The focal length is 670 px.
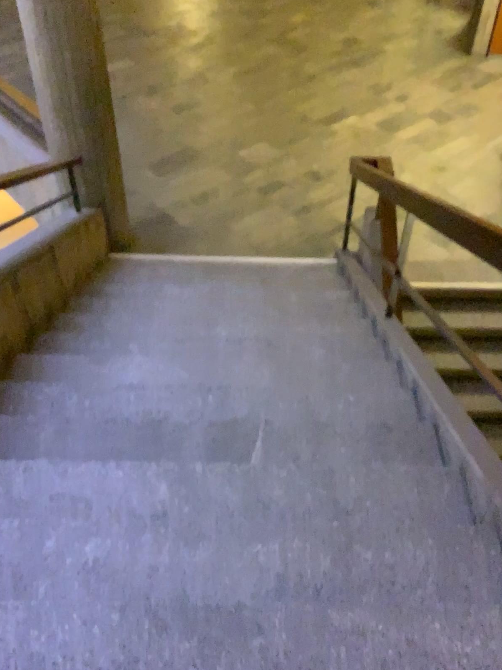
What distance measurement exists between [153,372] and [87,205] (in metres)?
2.30

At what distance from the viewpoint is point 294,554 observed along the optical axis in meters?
1.87

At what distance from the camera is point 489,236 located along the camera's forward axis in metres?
2.18

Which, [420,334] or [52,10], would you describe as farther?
[52,10]

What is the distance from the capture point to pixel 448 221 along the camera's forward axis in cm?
248

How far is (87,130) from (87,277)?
114 cm

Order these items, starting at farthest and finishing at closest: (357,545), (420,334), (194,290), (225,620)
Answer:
1. (194,290)
2. (420,334)
3. (357,545)
4. (225,620)

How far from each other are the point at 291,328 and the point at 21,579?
2.16 m

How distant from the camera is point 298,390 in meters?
2.95

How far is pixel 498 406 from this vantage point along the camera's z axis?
2.38 m

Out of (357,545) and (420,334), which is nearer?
(357,545)

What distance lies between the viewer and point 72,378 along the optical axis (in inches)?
118

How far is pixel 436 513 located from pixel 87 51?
403 cm

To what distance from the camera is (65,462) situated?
2.34 metres

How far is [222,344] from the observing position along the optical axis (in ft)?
11.2

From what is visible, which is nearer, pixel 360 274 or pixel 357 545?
pixel 357 545

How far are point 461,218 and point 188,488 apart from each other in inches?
53.6

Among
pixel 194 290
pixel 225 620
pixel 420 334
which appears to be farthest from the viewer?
pixel 194 290

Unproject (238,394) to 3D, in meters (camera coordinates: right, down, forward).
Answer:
(-0.06, 0.26, 2.91)

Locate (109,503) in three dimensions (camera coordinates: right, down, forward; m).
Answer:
(-0.44, 0.52, 2.06)

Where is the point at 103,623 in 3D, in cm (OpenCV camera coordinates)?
(-36, 71, 163)

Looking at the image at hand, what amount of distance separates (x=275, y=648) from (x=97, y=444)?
3.80ft

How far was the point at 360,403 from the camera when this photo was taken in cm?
285
